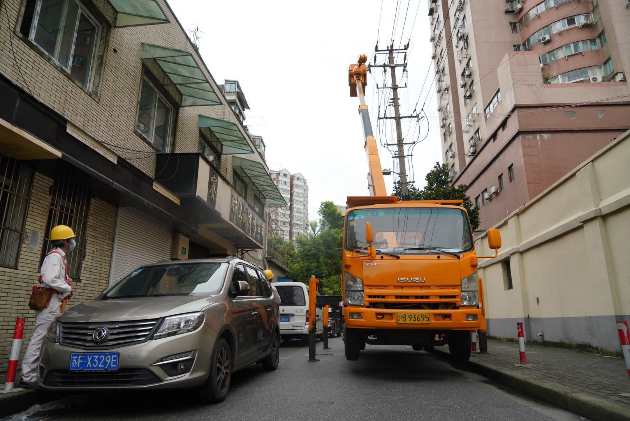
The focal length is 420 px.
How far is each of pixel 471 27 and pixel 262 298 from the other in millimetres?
35035

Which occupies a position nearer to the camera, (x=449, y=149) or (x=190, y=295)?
(x=190, y=295)

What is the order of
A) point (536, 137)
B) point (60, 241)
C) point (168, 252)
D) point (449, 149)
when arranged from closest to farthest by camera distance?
point (60, 241) → point (168, 252) → point (536, 137) → point (449, 149)

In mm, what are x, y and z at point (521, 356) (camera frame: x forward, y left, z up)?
(6973, -3401, -2407)

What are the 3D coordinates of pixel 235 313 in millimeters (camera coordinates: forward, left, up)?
(5523, 1038, -1348)

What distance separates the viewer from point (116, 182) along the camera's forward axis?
27.0ft

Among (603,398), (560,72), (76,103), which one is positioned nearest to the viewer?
(603,398)

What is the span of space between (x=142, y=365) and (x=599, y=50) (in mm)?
35610

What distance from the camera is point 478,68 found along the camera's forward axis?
3331 centimetres

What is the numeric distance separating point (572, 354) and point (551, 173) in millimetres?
14590

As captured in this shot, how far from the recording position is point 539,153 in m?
21.3

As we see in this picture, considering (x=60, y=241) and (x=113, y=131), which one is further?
(x=113, y=131)

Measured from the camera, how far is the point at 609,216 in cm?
848

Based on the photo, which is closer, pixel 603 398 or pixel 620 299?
pixel 603 398

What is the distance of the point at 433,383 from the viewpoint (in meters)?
6.11

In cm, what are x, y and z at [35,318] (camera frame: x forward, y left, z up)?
(512, 338, -130)

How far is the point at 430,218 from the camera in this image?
720 centimetres

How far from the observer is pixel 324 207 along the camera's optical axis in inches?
2368

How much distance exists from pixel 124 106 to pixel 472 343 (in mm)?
9716

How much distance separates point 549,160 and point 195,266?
20499 mm

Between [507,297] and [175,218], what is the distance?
35.8 feet

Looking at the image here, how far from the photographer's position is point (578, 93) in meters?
22.0

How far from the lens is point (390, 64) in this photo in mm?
20094
